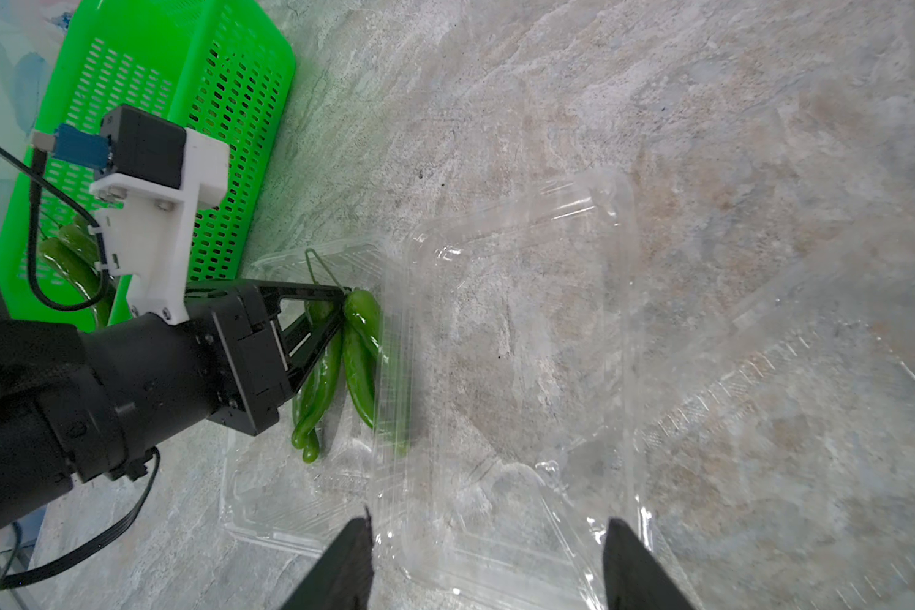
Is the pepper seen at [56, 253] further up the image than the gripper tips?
Yes.
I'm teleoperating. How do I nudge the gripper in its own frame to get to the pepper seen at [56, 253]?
0.366 m to the left, 0.028 m down, 0.258 m forward.
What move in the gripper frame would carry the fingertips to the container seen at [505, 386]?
0.005 m to the right, 0.069 m down, 0.147 m forward.
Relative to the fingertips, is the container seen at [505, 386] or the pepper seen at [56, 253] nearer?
The container.
